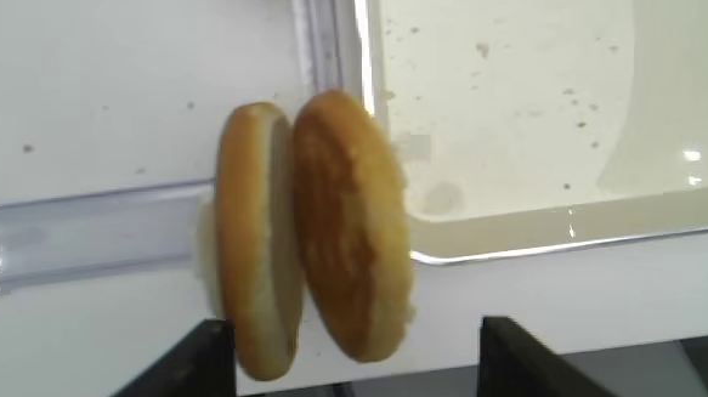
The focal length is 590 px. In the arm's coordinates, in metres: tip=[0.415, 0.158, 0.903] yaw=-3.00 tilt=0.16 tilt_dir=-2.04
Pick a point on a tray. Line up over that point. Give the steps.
Tray: at (510, 220)
Where the gripper would land: (335, 264)
Error right in the image ≈ 0.078 m
Error up in the image ≈ -0.002 m
Image right, in the arm's axes = (cos(yaw), sin(yaw)) = (cos(-3.00), sin(-3.00)) = (-0.990, -0.141)
Image up, in the arm's axes = (-sin(yaw), cos(yaw)) = (0.141, -0.990)
Move = error right * image right + error up * image up = 0.078 * (-0.990, -0.141) + (-0.002) * (0.141, -0.990) = (-0.078, -0.009) m
Target = tip + move = (0.415, 0.158) + (-0.078, -0.009) = (0.337, 0.149) m
Length of the move = sqrt((-0.078)^2 + (-0.009)^2) = 0.079 m
Already lined up (within 0.02 m)? 0.079 >= 0.02, so no
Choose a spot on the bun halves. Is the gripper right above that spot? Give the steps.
Bun halves: at (310, 233)
Where the gripper would land: (335, 264)
Error right in the image ≈ -0.007 m
Error up in the image ≈ 0.003 m
Image right, in the arm's axes = (cos(yaw), sin(yaw)) = (cos(-3.00), sin(-3.00)) = (-0.990, -0.141)
Image up, in the arm's axes = (-sin(yaw), cos(yaw)) = (0.141, -0.990)
Move = error right * image right + error up * image up = -0.007 * (-0.990, -0.141) + 0.003 * (0.141, -0.990) = (0.007, -0.002) m
Target = tip + move = (0.415, 0.158) + (0.007, -0.002) = (0.422, 0.156) m
Length of the move = sqrt(0.007^2 + (-0.002)^2) = 0.007 m
Lined up (within 0.02 m)? 0.007 < 0.02, so yes
